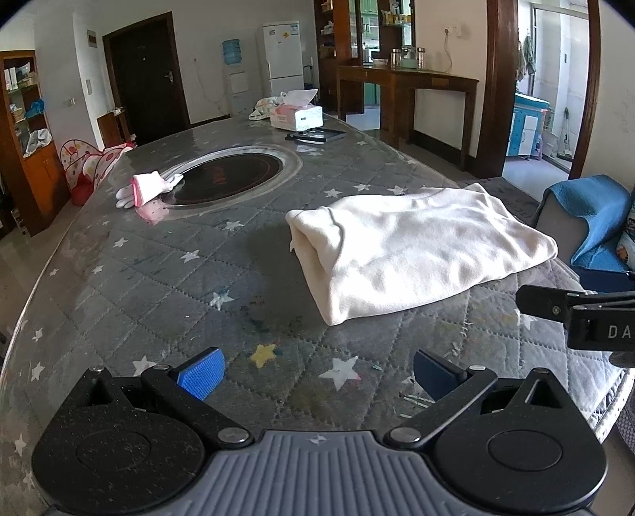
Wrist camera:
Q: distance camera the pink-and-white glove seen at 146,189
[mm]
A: Around 438mm.
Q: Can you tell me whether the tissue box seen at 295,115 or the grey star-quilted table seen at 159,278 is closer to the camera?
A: The grey star-quilted table.
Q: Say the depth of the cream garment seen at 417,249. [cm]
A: Around 26.1cm.
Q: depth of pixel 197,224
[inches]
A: Around 14.6in.
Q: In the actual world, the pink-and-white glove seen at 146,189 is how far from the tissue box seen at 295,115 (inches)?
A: Around 15.4in.
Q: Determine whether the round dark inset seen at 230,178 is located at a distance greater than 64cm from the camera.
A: No.
